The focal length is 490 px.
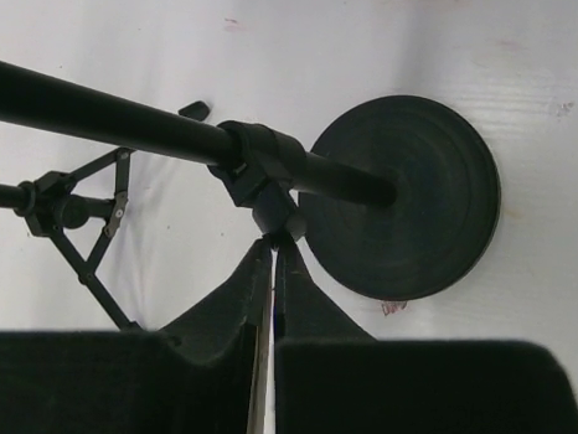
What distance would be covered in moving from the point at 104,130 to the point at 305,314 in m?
0.063

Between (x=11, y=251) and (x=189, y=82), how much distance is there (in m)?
0.234

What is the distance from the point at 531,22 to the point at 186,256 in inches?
10.37

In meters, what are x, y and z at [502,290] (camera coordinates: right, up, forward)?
(0.112, -0.039, 0.253)

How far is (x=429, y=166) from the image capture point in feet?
0.869

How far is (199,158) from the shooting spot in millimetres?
139

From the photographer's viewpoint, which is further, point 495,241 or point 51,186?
point 51,186

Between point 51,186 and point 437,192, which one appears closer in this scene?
point 437,192

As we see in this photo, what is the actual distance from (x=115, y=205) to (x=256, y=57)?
148mm

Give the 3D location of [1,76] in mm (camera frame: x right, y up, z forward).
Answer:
(-56, 27, 94)

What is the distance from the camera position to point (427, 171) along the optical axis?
26.5 cm

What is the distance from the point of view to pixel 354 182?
8.95 inches

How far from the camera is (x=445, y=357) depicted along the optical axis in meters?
0.034

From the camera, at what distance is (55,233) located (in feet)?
1.030

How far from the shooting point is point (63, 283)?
16.07 inches

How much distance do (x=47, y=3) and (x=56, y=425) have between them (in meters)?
0.525

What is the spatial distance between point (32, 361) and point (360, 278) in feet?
0.831

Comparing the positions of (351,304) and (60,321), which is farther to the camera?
(60,321)

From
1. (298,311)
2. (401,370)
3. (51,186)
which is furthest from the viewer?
(51,186)

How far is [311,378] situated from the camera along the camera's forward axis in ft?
0.108

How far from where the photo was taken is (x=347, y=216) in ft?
0.932

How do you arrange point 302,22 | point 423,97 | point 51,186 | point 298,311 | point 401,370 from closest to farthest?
point 401,370 < point 298,311 < point 423,97 < point 51,186 < point 302,22

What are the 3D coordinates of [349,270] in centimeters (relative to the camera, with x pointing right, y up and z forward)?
(3.5, -3.1, 28.3)
